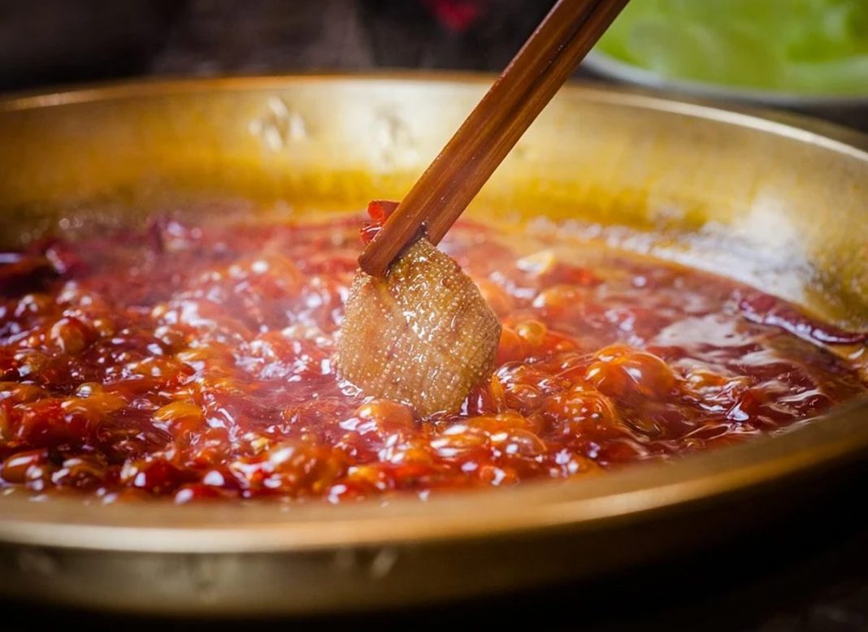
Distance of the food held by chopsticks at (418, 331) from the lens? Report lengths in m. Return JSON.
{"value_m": 0.377}

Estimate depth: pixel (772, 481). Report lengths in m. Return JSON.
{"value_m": 0.290}

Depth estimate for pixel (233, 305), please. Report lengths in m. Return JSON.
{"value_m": 0.449}

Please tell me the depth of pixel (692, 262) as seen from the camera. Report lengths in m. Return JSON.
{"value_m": 0.496}

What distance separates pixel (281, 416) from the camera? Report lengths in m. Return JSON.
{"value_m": 0.376}

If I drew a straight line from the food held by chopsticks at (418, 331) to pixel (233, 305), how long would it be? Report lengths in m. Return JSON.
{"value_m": 0.094}

